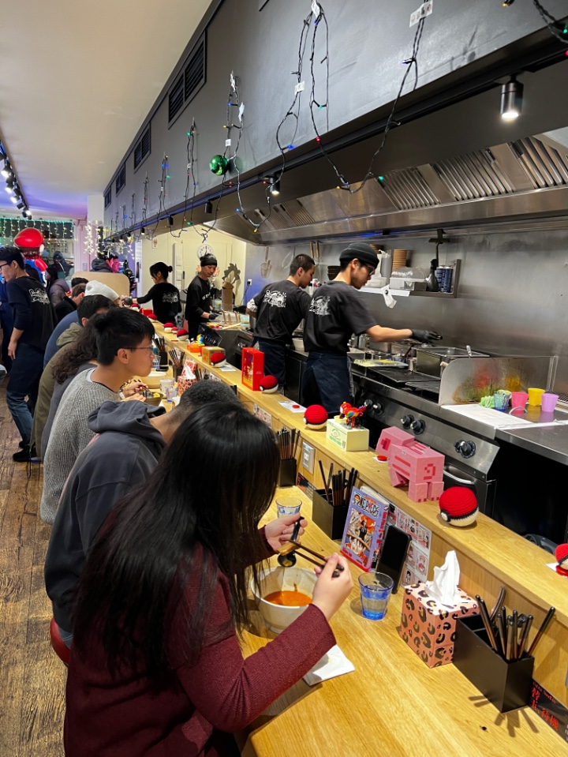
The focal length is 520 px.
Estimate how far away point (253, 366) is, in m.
3.193
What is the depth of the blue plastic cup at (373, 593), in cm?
144.6
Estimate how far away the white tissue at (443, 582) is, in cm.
131.8
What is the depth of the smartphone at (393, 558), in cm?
163.4
